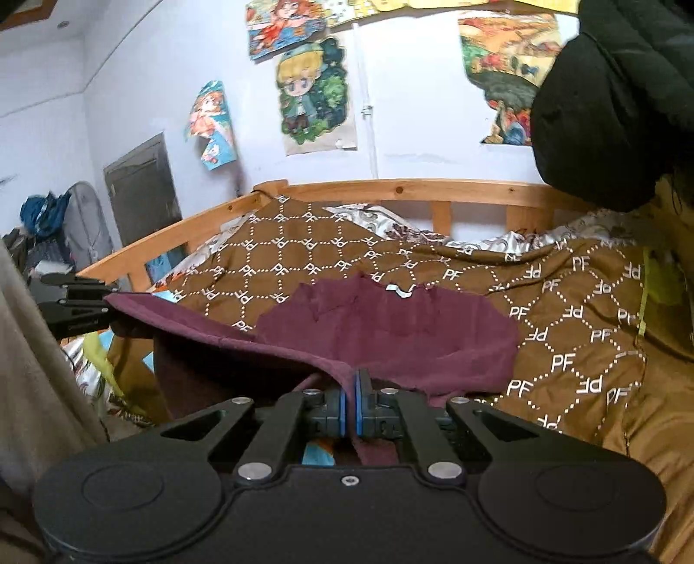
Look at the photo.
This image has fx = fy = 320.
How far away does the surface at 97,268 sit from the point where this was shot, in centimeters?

Around 53.1 cm

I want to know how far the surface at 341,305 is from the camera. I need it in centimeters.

Around 59.1 cm

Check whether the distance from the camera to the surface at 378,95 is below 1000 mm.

Yep

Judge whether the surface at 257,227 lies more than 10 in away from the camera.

Yep

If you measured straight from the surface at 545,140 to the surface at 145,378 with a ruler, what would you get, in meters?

Around 0.741 m

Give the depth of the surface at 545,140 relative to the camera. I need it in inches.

Around 15.9 in

